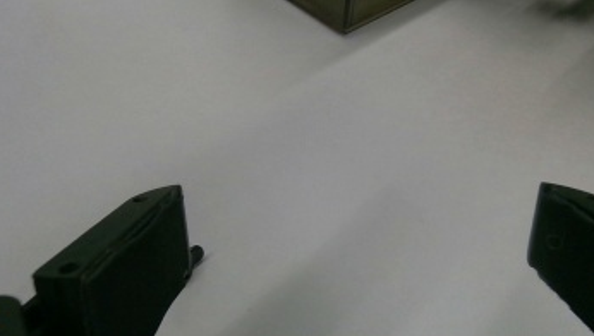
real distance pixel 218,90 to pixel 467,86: 15 cm
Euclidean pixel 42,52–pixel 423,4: 27 cm
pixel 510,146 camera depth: 20 cm
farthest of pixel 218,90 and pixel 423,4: pixel 423,4
